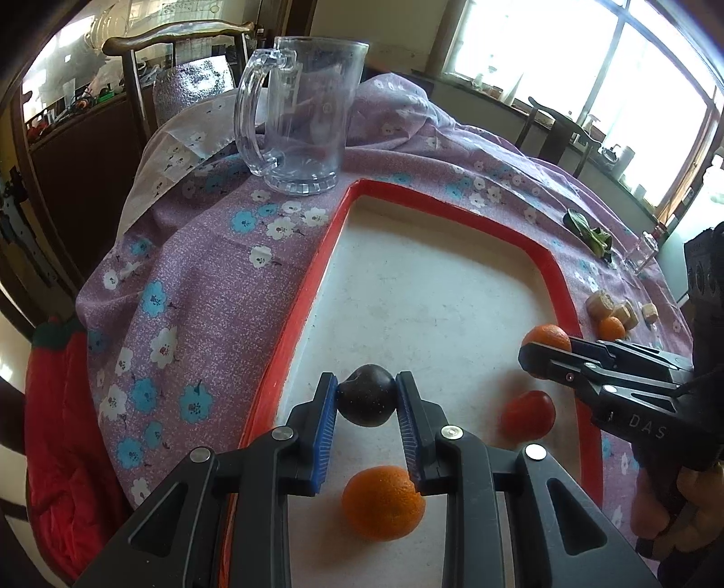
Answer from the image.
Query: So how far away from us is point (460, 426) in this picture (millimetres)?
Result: Estimated at 144 mm.
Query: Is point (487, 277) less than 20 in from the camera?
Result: yes
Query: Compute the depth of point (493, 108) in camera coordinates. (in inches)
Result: I'd estimate 44.1 in.
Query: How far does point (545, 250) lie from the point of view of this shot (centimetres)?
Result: I'd say 23.2 cm.
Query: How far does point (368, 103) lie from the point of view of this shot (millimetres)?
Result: Approximately 282 mm.
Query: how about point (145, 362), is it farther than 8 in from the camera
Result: no
